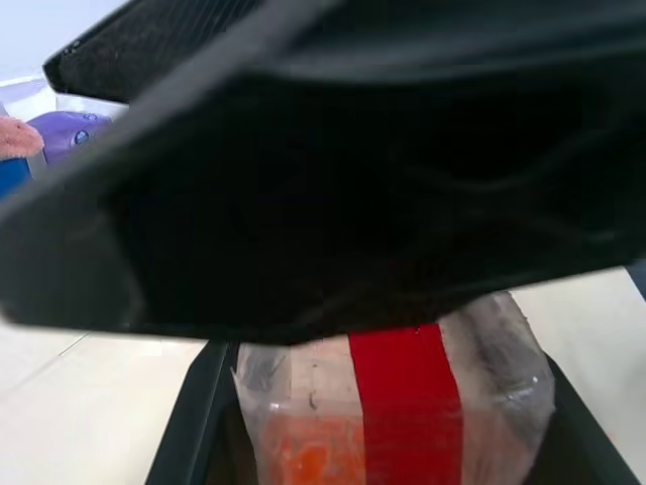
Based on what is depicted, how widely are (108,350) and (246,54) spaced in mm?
251

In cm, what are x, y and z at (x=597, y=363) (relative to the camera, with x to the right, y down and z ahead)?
(18.0, 7.8, 25.9)

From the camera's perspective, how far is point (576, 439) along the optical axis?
5.5cm

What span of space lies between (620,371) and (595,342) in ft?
0.087

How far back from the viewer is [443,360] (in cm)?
6.0

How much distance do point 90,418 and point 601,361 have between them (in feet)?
1.020

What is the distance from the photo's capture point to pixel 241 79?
0.051 meters

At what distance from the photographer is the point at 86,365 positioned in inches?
9.43

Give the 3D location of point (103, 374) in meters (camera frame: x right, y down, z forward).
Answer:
(-0.130, 0.077, 0.234)

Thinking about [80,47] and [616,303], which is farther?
[616,303]

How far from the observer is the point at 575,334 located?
0.282 metres

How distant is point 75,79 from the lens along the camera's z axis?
0.217 ft

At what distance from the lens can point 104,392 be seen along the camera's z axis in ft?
0.729

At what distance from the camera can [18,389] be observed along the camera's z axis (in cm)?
22.1

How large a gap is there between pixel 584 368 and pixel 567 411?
246 mm

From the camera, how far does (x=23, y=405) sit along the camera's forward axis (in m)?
0.212

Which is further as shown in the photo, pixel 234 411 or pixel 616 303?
pixel 616 303

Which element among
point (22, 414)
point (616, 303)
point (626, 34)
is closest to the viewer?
point (626, 34)

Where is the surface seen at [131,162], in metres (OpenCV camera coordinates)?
(-0.025, -0.011, 0.053)

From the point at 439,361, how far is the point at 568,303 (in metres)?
0.310

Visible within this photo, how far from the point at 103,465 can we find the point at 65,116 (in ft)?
1.658

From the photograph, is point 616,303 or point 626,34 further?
point 616,303

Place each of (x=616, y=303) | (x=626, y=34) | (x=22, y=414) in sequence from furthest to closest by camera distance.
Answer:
(x=616, y=303) > (x=22, y=414) > (x=626, y=34)
